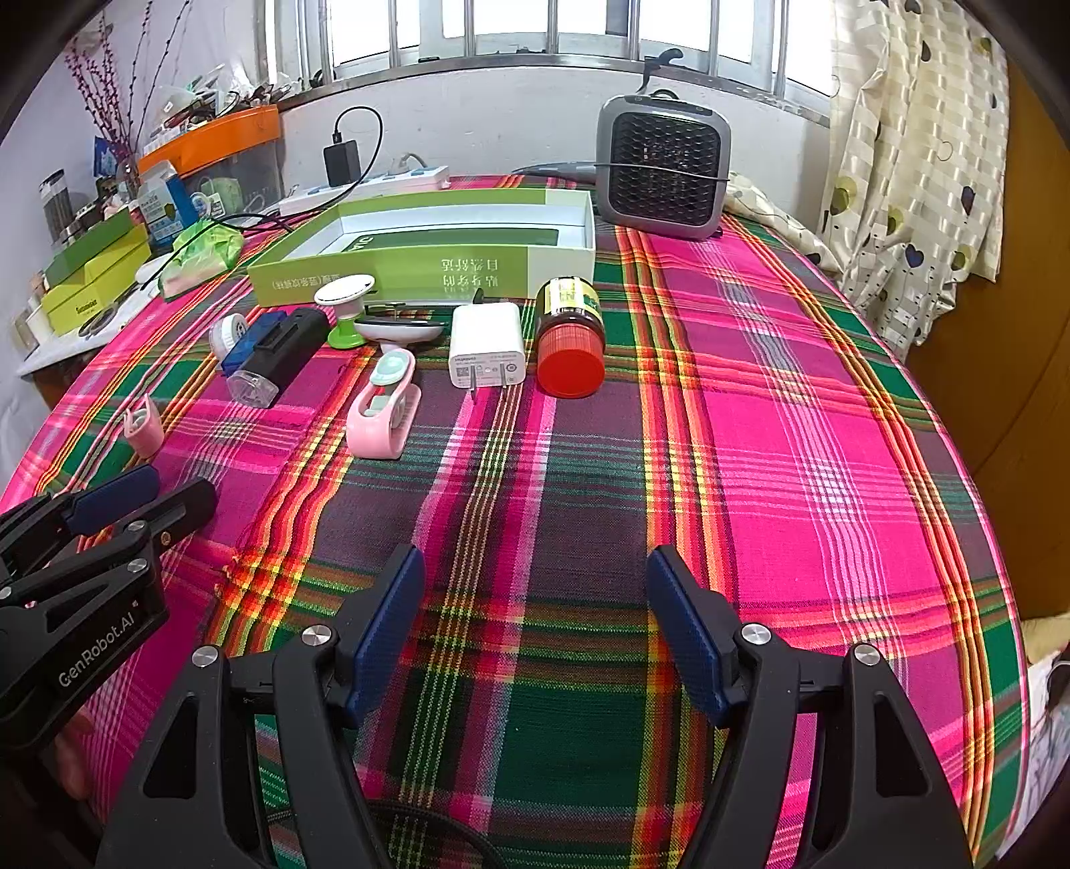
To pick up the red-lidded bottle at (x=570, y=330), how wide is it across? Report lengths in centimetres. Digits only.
2.8
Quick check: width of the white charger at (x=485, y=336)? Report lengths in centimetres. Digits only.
3.1
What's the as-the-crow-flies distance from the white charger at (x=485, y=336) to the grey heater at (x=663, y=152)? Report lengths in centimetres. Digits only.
25.3
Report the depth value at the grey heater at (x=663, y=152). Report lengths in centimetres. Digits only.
26.3
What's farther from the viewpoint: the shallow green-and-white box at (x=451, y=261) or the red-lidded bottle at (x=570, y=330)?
shallow green-and-white box
